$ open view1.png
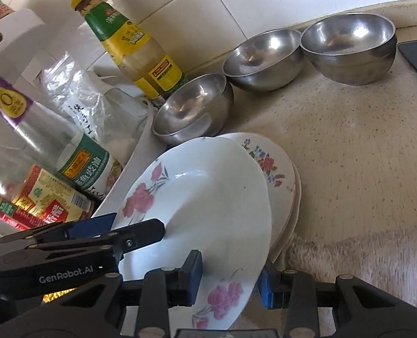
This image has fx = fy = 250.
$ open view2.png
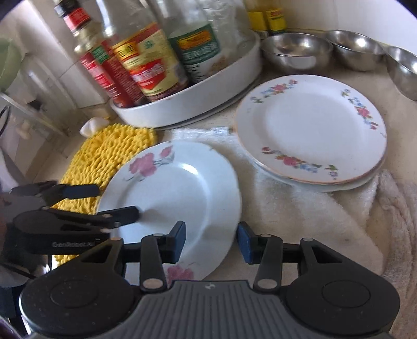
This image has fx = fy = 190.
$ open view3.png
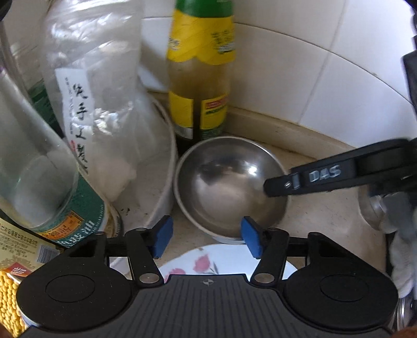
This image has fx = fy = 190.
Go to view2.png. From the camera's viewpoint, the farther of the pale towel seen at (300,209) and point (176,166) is point (176,166).
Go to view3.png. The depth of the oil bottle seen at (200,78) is 5.8 inches.
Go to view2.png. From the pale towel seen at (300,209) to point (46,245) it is 7.8 inches.
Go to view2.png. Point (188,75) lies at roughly 9.8 inches from the camera.
